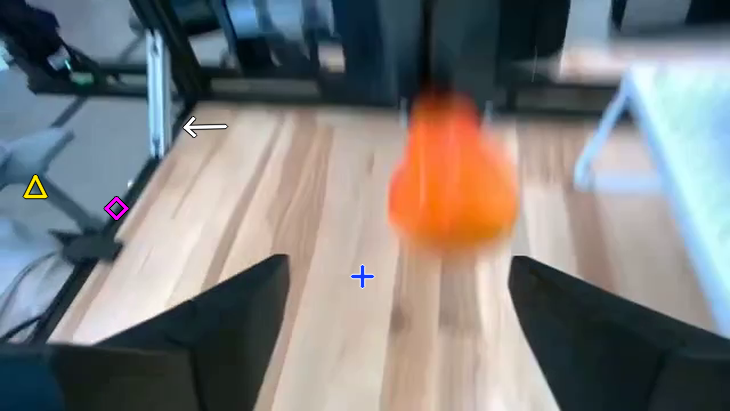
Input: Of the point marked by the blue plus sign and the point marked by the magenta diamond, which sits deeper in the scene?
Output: the point marked by the magenta diamond
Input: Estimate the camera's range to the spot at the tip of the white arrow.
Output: ~51.7 cm
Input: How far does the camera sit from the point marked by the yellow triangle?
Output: ~64.2 cm
